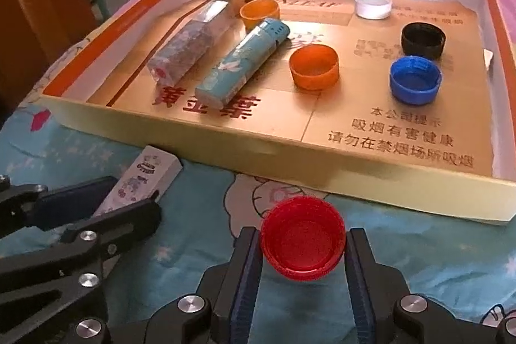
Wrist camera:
Suppose both were swapped for identical balls at the same spots. Which ball would appear tinier, the orange cap at column 313, row 65 or the red cap at column 301, row 235?
1) the red cap 2) the orange cap
Answer: 2
If this photo were flipped vertically, which side of the orange cap at column 313, row 65 would the black cap at column 420, row 40 appear on, right or left?
1) left 2) right
Answer: 2
To move the white cap at column 373, row 7 off the picture by the shortest route, should it be slid right or left?
1) left 2) right
Answer: 2
Considering only the red cap at column 301, row 235 and the orange cap at column 313, row 65, is the orange cap at column 313, row 65 in the foreground or the background?
1) the foreground 2) the background
Answer: 2
If the black cap at column 420, row 40 got shoved toward the orange cap at column 313, row 65, would it move to the right from the camera's view?
1) yes 2) no
Answer: 2
